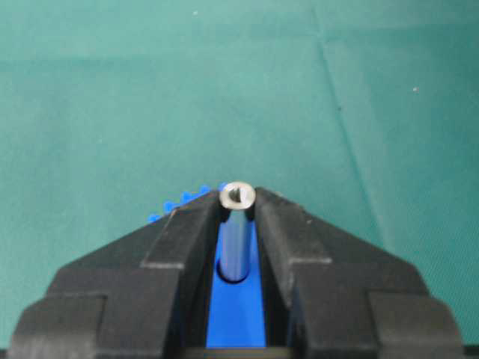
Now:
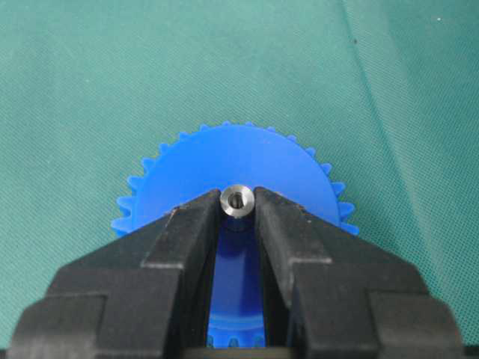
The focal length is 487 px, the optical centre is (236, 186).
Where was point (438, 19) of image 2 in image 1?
[414, 89]
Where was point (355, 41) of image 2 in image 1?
[339, 109]
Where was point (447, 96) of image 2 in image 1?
[421, 160]
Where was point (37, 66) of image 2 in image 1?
[56, 127]
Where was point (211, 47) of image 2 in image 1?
[211, 112]
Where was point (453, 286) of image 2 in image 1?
hidden
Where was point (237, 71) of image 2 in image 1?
[234, 134]
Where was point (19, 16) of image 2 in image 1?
[41, 81]
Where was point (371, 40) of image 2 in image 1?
[354, 108]
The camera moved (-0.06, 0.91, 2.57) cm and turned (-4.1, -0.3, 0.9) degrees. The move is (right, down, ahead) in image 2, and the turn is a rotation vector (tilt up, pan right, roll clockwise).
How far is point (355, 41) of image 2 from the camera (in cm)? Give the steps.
Match in image 1: (339, 109)
Lens distortion: small
Without the rotation = (339, 109) rotated by (4.1, 0.3, -0.9) degrees = (342, 71)
Disparity in y = 71 − 41 = 30 px
Pixels from centre = 71 − 186 = -115 px
Depth = (focal length × move down − pixels from centre × move ahead) ÷ disparity = (487 × 0.91 − (-115) × 2.57) ÷ 30 = (443.17 − (-295.55)) ÷ 30 = 738.72 ÷ 30 = 24.6 cm
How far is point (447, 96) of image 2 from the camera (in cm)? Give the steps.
Match in image 1: (421, 160)
Lens distortion: small
Without the rotation = (421, 160) rotated by (4.1, 0.3, -0.9) degrees = (424, 122)
Disparity in y = 122 − 96 = 26 px
Pixels from centre = 122 − 186 = -64 px
Depth = (focal length × move down − pixels from centre × move ahead) ÷ disparity = (487 × 0.91 − (-64) × 2.57) ÷ 26 = (443.17 − (-164.48)) ÷ 26 = 607.65 ÷ 26 = 23.4 cm
